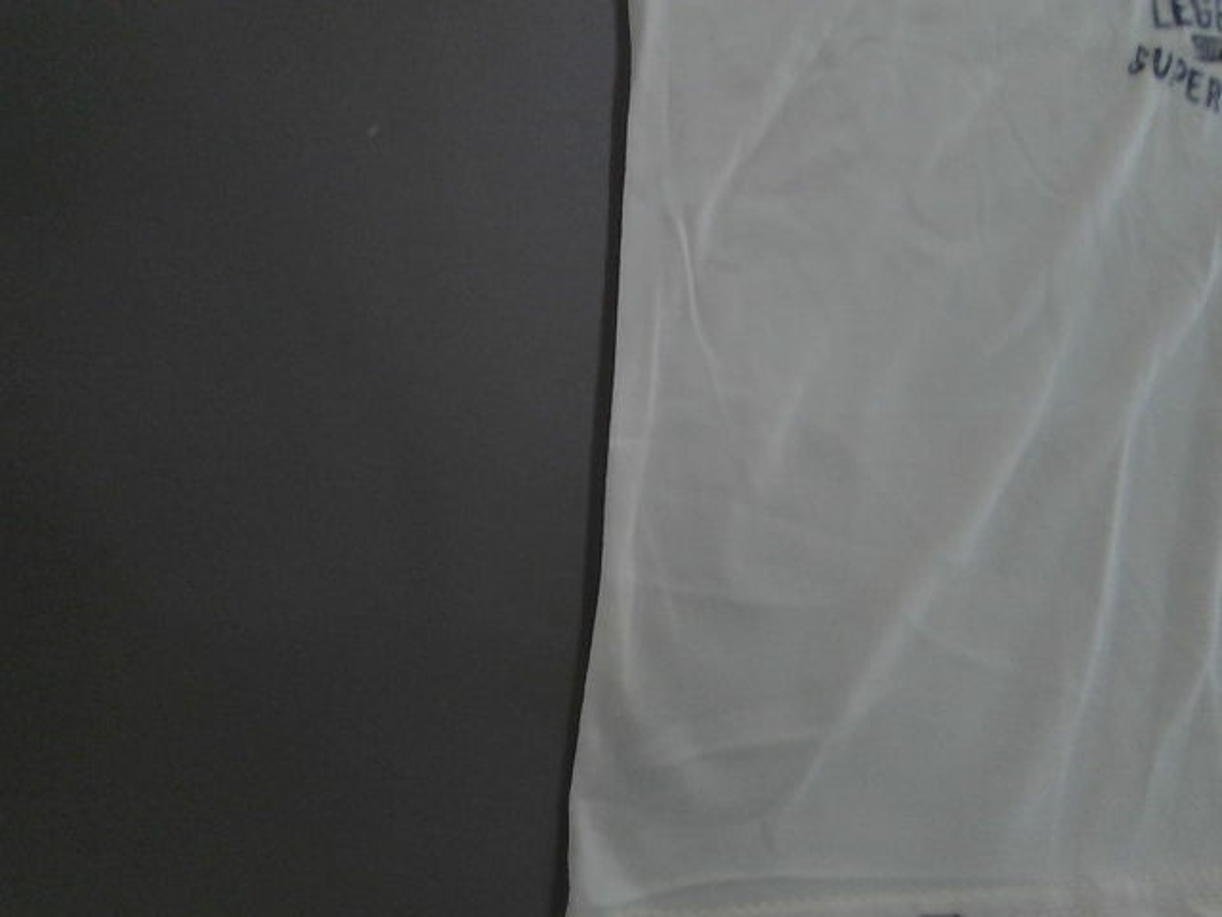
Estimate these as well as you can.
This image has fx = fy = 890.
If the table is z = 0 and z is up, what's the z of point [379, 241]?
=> Its height is 0.0 centimetres.
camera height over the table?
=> It's 19.5 centimetres up.
